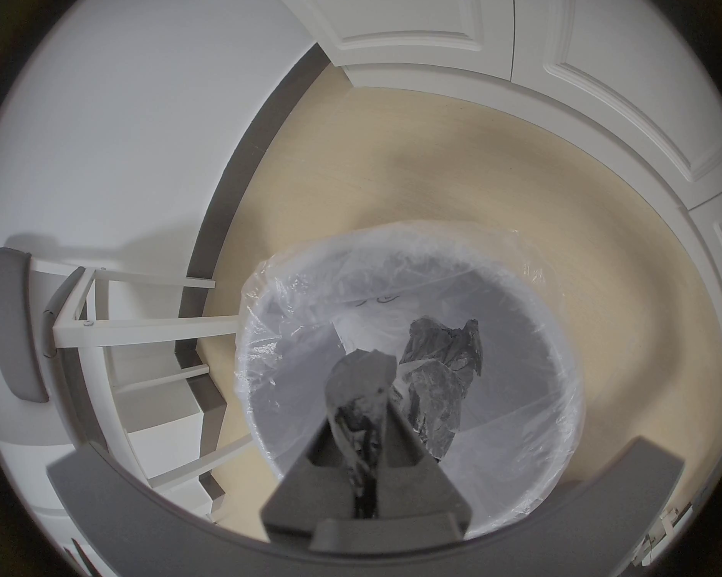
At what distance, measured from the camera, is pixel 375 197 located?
14.39 inches

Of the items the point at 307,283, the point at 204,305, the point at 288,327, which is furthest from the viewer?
the point at 204,305

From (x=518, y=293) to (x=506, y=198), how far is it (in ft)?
0.99

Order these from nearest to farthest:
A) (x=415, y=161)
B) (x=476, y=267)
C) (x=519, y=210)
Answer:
1. (x=476, y=267)
2. (x=519, y=210)
3. (x=415, y=161)

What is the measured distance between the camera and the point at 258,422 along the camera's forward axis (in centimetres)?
13.9

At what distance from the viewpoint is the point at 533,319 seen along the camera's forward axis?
0.233 feet

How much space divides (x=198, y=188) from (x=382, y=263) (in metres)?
0.64

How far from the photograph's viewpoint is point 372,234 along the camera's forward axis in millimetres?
99

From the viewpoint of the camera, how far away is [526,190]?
0.25 metres

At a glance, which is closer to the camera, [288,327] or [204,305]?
[288,327]

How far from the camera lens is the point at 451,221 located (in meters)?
0.31

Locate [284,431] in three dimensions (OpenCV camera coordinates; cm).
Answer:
(-6.9, 12.9, 14.8)

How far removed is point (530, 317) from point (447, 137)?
39.9 cm

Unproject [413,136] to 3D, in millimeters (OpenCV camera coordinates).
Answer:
(108, -312, 337)

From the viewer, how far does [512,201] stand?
0.26m

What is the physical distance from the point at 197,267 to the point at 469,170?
789 mm

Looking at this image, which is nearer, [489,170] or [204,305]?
[489,170]

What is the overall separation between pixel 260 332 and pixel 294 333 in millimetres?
26

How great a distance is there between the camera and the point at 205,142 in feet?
1.21

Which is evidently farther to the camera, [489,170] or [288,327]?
[489,170]

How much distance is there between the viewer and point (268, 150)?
1.706 ft

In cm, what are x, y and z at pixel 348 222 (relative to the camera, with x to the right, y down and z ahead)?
(-2.4, -13.2, 38.7)

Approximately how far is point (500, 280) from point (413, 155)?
0.37 m
